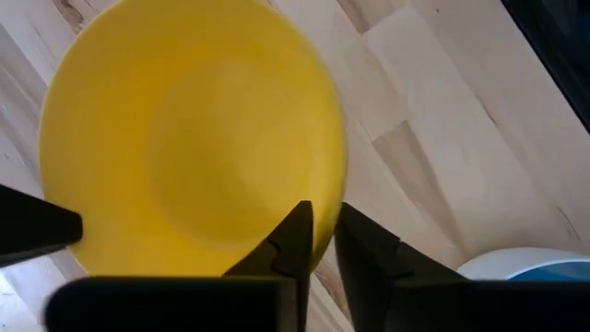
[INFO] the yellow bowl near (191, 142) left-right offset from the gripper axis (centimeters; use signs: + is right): -6.0
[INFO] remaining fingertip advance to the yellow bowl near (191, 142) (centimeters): 3.9
